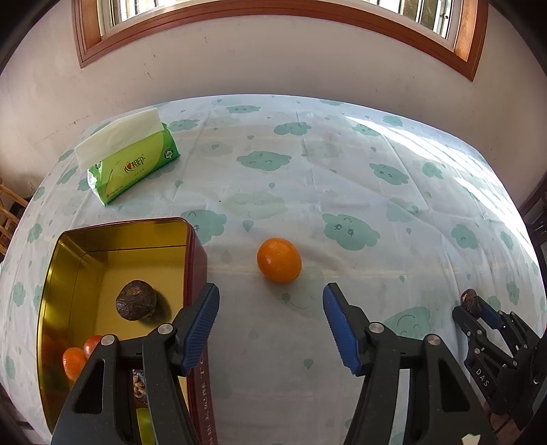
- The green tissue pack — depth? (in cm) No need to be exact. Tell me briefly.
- From where the picture was taken, the green tissue pack is about 22 centimetres away.
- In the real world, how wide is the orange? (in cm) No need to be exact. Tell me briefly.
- The breadth of the orange is about 4 centimetres.
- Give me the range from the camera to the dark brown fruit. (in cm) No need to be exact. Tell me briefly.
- The camera sees the dark brown fruit at a depth of 14 centimetres.
